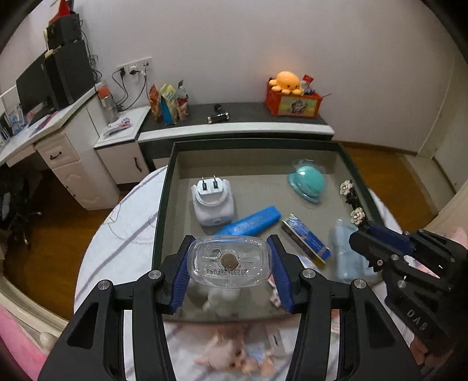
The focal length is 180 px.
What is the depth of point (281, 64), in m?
0.922
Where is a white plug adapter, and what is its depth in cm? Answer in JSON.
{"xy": [211, 201], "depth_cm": 20.7}
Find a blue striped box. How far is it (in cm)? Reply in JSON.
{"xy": [306, 237], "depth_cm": 20.3}
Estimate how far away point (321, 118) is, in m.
1.042
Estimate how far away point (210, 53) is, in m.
0.844
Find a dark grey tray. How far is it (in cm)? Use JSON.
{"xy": [166, 187], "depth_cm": 20.9}
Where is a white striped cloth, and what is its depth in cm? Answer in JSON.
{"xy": [116, 234], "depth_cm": 22.0}
